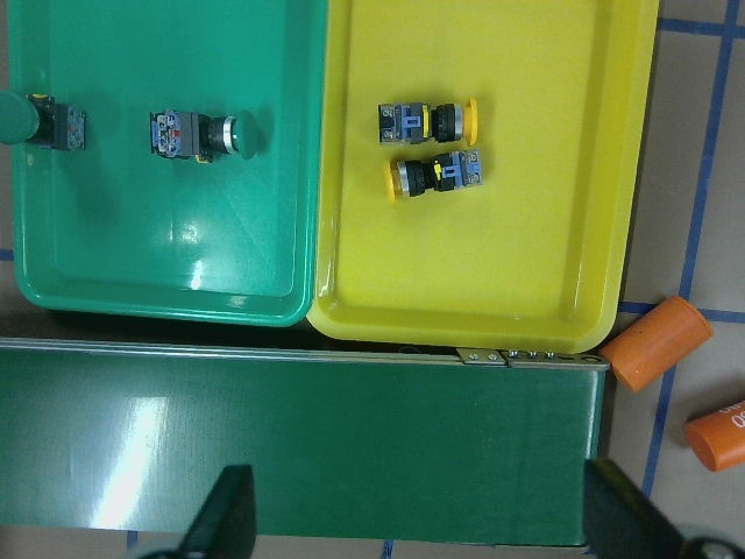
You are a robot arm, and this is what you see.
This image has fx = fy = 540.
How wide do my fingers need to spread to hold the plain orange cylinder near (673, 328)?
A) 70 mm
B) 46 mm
B) 46 mm
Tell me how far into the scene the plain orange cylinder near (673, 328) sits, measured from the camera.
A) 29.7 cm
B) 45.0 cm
B) 45.0 cm
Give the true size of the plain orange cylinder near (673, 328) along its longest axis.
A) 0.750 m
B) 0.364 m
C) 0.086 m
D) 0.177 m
C) 0.086 m
